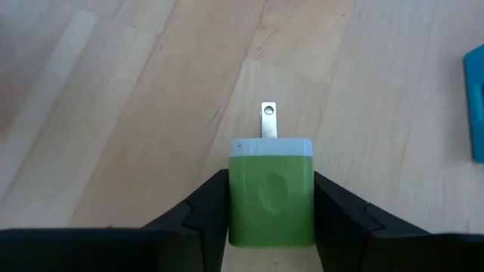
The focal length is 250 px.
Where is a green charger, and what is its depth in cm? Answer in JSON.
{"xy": [271, 171], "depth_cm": 8.4}
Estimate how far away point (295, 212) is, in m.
0.082
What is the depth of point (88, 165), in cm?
11.2
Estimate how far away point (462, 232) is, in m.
0.115
